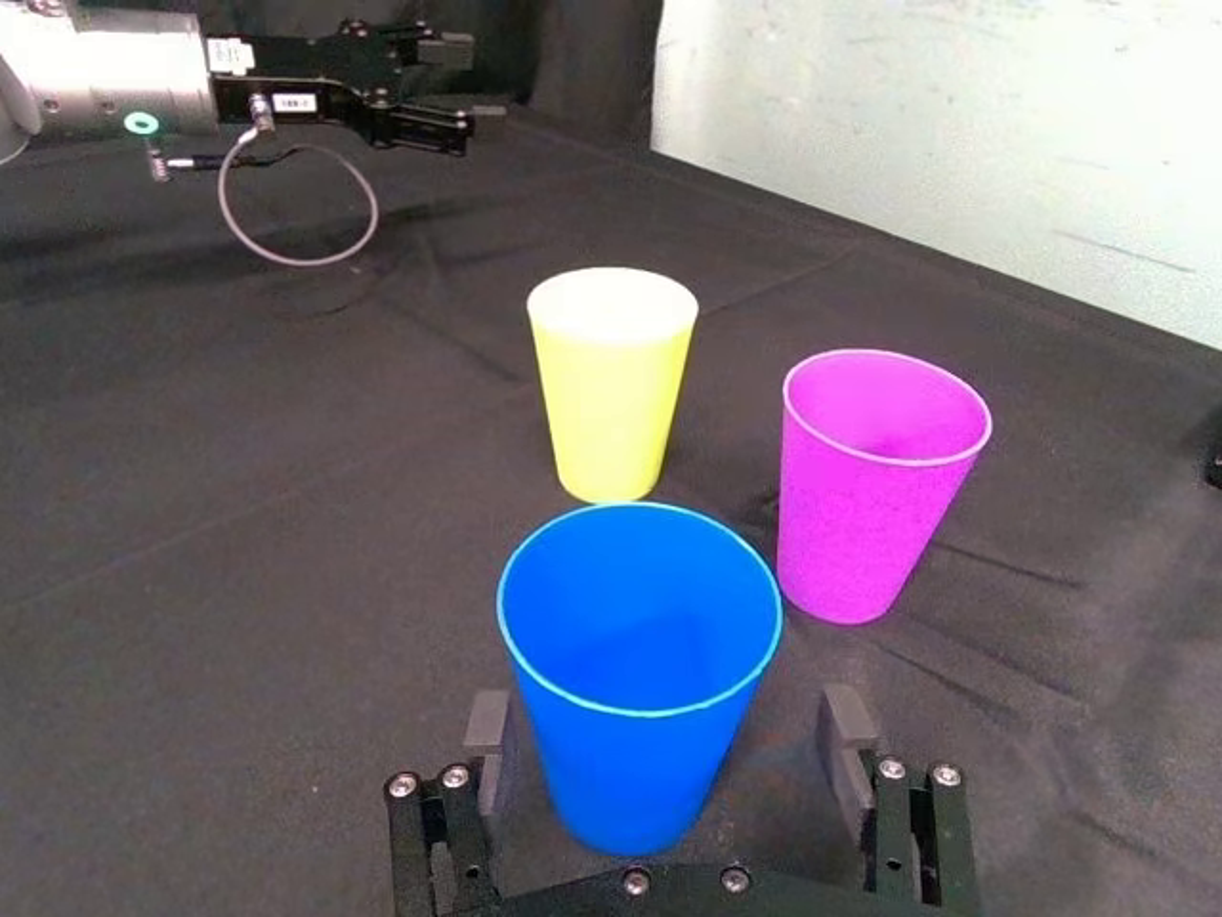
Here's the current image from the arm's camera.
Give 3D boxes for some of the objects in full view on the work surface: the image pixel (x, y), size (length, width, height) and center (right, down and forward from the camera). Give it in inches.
- blue plastic cup: [640, 639], [2.5, 2.4, 3.3], [0.2, 2.5, 7.5] in

